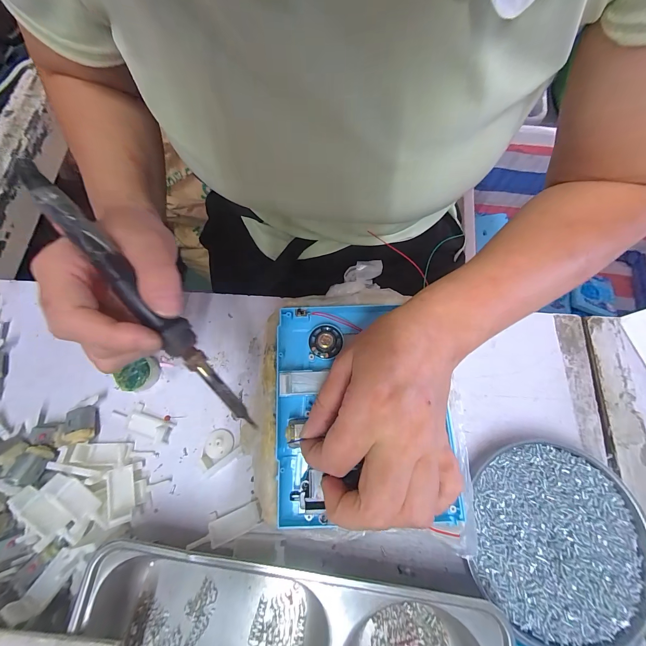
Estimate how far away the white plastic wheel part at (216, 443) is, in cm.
25.3
